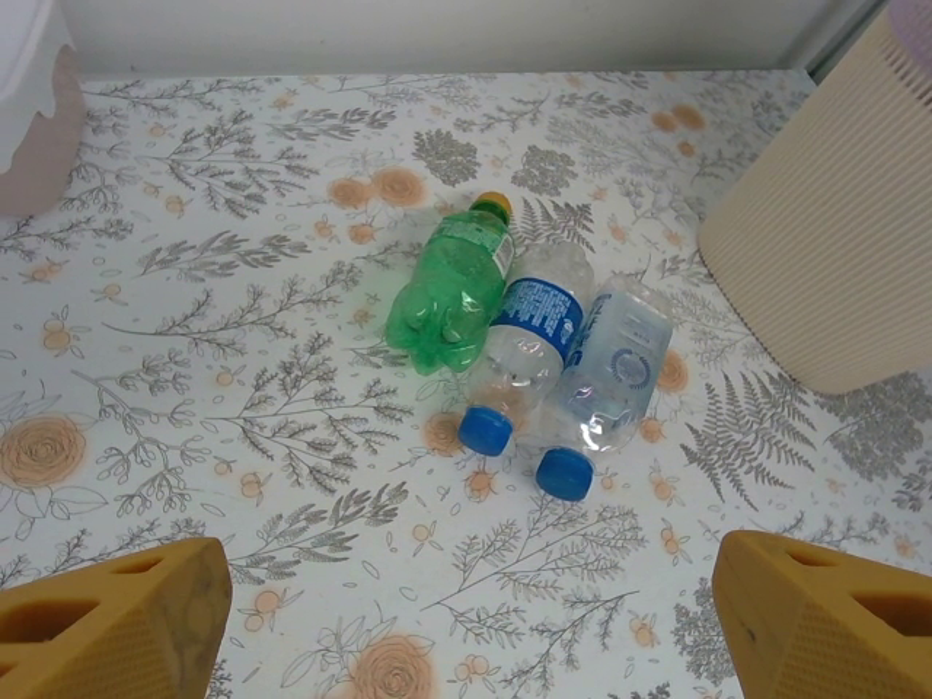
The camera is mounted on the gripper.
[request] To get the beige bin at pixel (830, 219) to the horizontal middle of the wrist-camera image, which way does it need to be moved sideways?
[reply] Left.
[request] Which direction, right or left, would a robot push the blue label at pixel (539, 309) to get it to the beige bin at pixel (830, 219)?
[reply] Right.
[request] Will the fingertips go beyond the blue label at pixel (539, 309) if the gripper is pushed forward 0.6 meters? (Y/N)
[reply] Y.
